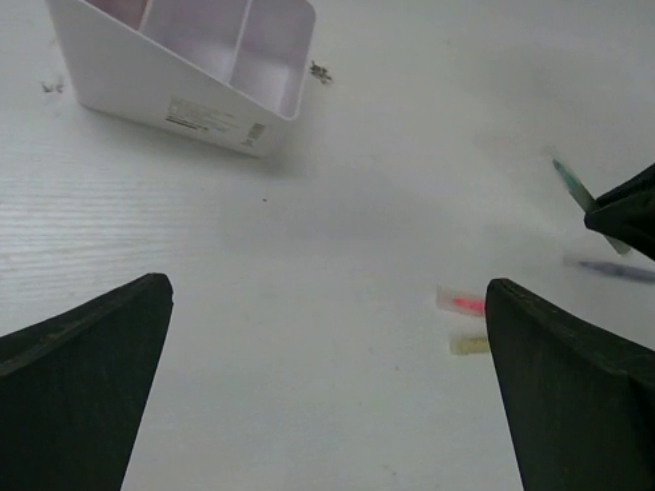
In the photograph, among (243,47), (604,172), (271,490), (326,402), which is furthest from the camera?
(604,172)

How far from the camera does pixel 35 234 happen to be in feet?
1.09

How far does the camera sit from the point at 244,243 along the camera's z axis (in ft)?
1.23

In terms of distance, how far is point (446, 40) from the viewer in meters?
0.48

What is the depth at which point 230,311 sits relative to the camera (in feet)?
1.19

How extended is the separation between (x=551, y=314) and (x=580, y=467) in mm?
32

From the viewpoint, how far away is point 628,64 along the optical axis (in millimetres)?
557

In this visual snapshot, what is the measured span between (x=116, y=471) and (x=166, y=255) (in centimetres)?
24.8

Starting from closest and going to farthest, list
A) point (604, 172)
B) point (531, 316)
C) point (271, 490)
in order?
point (531, 316)
point (271, 490)
point (604, 172)

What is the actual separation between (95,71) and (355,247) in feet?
0.70

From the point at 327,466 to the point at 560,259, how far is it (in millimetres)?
273

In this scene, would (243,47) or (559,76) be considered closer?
(243,47)

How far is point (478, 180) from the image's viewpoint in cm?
45.5

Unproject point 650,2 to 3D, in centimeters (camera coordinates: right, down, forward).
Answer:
(38.8, -29.2, 59.6)

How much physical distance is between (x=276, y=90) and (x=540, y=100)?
269 mm

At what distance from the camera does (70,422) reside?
10.0 cm

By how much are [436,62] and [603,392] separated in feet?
1.43

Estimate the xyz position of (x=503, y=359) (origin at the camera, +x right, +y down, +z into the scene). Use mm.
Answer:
(45, 29, 132)

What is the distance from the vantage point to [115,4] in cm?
33.9

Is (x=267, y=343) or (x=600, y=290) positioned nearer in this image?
(x=267, y=343)

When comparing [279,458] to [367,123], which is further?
[367,123]

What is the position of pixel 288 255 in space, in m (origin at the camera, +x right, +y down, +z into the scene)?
(-0.028, 0.007, 0.384)

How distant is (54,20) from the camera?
0.27 meters
